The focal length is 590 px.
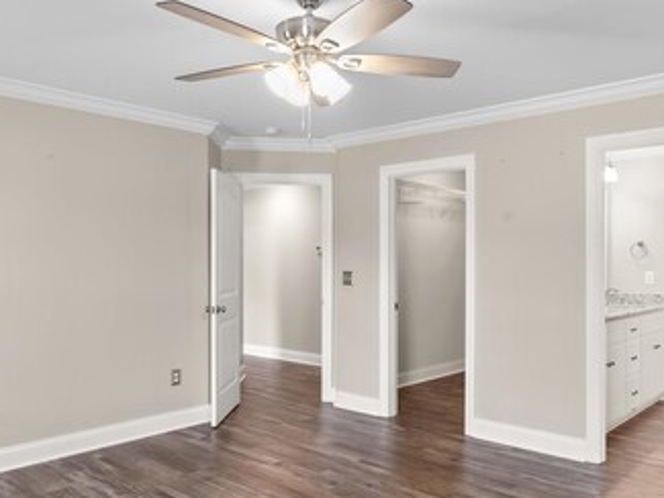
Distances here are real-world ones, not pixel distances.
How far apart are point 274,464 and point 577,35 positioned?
10.0 ft

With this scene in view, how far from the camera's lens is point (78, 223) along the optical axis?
4.25m

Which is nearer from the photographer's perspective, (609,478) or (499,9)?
(499,9)

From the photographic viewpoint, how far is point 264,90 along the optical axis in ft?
12.9

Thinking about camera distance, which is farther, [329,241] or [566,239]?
[329,241]

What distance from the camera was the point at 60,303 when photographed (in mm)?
4153

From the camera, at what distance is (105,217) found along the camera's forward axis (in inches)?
172

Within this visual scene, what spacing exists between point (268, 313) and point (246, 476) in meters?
4.42

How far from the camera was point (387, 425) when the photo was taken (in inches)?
184

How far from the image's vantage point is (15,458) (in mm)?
3889

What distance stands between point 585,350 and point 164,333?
3.10 metres

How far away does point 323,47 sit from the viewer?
2.48 m

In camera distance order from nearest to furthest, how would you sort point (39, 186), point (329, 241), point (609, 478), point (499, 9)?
1. point (499, 9)
2. point (609, 478)
3. point (39, 186)
4. point (329, 241)

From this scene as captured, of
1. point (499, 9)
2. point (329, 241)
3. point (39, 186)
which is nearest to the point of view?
point (499, 9)

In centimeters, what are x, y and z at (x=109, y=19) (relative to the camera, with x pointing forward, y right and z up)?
(287, -102, 106)

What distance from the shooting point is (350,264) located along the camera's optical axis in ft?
17.2

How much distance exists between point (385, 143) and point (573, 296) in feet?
6.68

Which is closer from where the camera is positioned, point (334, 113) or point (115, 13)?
point (115, 13)

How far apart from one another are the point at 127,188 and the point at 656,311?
4561mm

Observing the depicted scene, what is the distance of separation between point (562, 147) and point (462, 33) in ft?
4.74

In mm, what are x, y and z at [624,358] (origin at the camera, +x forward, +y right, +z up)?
(4406, 2293, -855)

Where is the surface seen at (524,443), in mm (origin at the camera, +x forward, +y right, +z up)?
(4045, 1374, -1386)

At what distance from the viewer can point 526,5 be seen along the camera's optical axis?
2.54 m
